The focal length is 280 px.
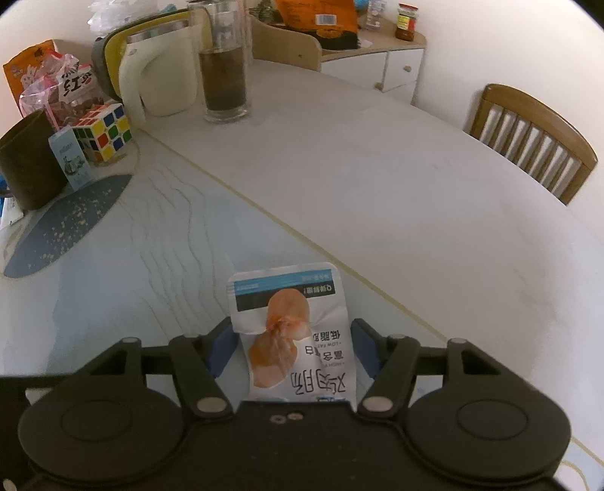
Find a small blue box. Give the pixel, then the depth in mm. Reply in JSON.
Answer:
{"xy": [71, 162], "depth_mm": 222}

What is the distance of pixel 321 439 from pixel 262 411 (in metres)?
0.014

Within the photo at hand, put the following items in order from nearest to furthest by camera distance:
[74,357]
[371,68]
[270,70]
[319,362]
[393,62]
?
[319,362], [74,357], [270,70], [371,68], [393,62]

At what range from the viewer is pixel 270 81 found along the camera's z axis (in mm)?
402

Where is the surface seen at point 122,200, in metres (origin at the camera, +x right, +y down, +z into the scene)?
(-0.173, -0.058, 0.237)

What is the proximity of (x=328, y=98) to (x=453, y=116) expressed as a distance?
0.747 m

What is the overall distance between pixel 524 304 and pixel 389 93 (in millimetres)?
765

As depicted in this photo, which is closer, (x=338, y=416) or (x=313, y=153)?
(x=338, y=416)

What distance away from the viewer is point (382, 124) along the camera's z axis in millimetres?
321

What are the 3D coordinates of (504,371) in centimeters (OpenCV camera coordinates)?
(6.1, 3.3, 6.0)

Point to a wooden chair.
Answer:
(529, 139)

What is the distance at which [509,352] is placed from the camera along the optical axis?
0.156 m

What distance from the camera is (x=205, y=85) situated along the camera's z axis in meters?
0.280

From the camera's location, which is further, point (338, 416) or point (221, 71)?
point (221, 71)

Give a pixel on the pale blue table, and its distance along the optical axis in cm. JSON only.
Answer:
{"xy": [150, 264], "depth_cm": 19.6}

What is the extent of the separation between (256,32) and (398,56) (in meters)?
0.429

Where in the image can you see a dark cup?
(26, 162)

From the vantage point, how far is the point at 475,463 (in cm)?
3.3

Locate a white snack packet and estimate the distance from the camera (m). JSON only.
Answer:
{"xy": [298, 340], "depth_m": 0.131}

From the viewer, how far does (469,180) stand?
0.865ft

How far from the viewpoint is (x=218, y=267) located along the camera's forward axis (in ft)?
0.642

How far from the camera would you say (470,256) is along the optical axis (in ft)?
0.674

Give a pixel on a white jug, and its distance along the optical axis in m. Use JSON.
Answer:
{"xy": [158, 76], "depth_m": 0.274}
